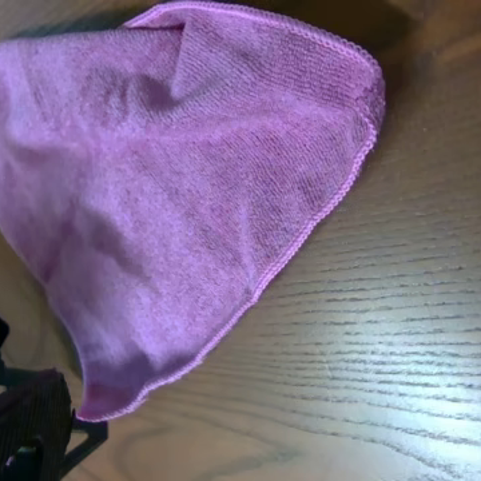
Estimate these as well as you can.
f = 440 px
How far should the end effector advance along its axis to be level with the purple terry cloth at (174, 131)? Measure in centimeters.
Approximately 15.4cm
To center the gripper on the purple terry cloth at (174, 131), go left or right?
Left
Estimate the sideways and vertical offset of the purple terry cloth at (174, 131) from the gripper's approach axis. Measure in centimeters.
5.0cm left / 2.9cm up
